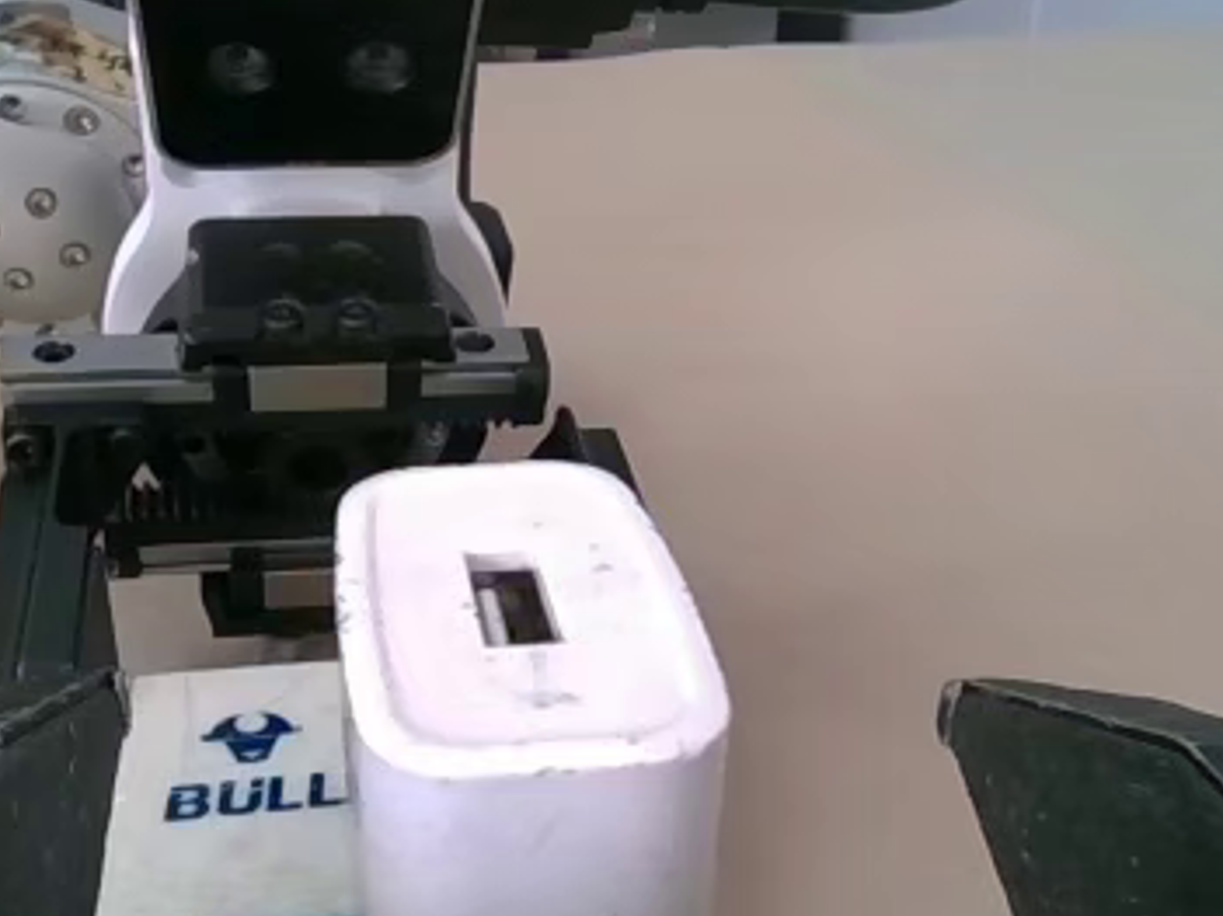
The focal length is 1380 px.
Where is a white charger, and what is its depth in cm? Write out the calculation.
Pixel: (538, 698)
Endpoints: (364, 869), (712, 853)
Size in pixels = √((712 - 364)² + (869 - 853)²) = 348 px
Real size ≈ 2.4 cm
Distance = focal length · real size / size in pixels = 1380 · 2.4 / 348 = 9.5 cm
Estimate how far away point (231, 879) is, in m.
0.14
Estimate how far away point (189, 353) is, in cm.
18.5
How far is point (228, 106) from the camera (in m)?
0.18
